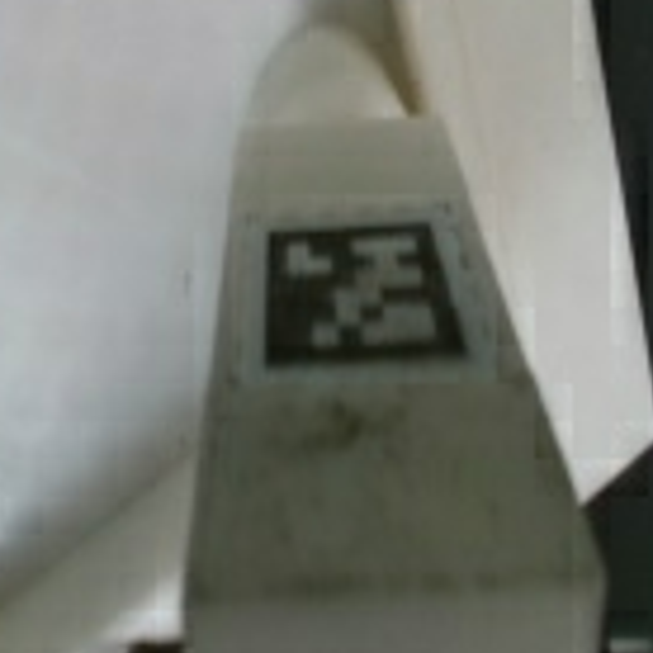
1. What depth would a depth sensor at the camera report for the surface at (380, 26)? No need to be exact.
approx. 15 cm
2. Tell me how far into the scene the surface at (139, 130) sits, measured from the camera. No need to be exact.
approx. 14 cm
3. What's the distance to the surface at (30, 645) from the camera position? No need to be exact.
approx. 15 cm
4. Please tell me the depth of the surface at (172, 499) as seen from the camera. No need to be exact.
approx. 15 cm
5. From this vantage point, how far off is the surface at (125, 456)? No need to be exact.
approx. 16 cm
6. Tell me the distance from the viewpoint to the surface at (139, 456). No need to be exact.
approx. 16 cm
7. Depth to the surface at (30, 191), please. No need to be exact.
approx. 15 cm
